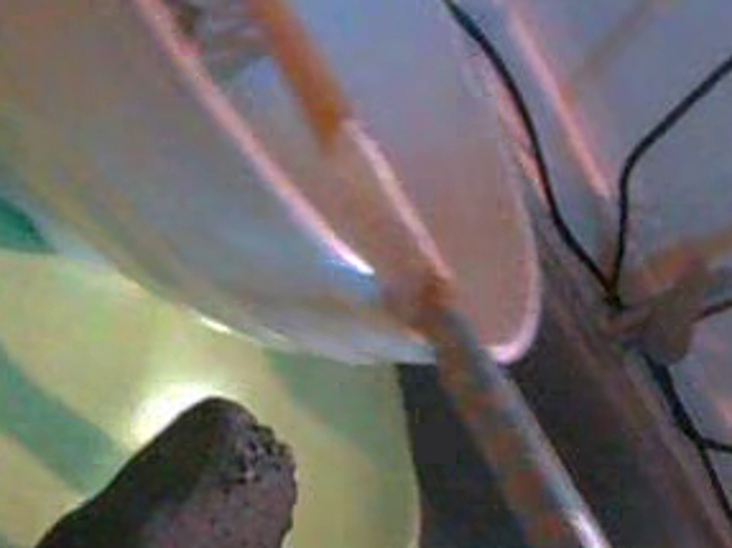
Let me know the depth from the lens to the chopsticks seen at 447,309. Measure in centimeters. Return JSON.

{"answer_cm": 14.8}

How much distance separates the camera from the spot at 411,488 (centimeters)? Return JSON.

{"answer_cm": 26.2}

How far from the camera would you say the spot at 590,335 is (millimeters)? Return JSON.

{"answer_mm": 612}

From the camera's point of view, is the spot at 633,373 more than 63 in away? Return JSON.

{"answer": false}

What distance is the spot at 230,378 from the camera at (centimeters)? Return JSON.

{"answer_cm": 22.5}

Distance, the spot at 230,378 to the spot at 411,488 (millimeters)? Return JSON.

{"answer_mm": 64}

